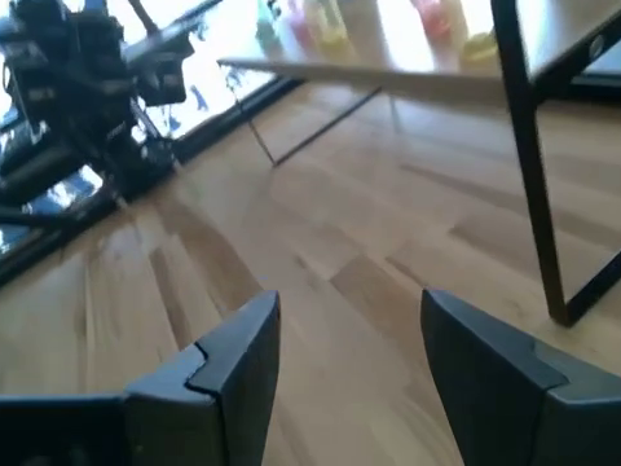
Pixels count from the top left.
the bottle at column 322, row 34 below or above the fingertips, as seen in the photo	above
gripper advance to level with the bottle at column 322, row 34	24 cm
